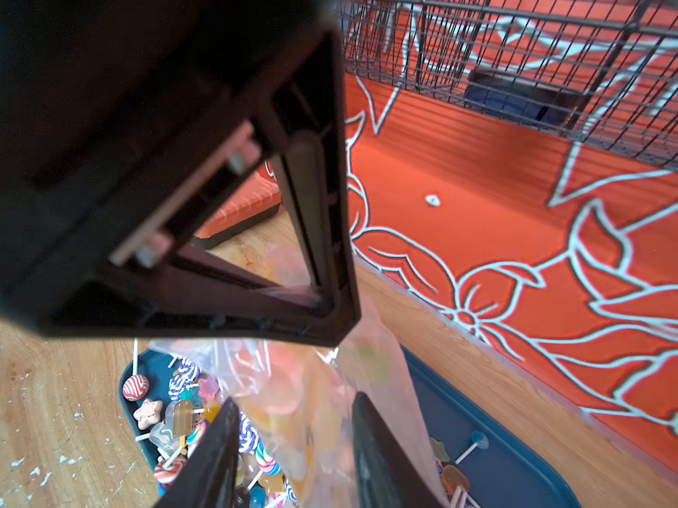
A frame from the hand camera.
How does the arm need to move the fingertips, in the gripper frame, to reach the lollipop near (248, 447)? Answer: left: 4.2 centimetres / down: 15.7 centimetres / forward: 8.0 centimetres
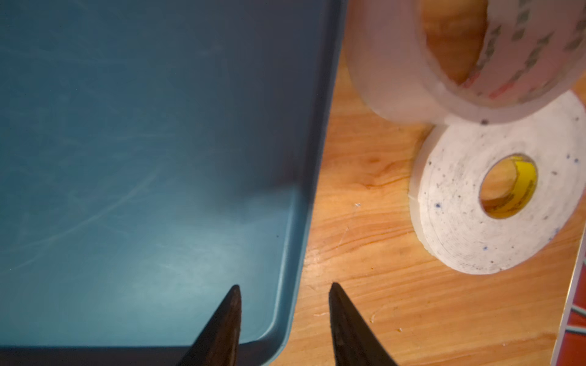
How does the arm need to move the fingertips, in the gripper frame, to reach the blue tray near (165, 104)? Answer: left: 6.3 centimetres / up: 7.2 centimetres / forward: 4.7 centimetres
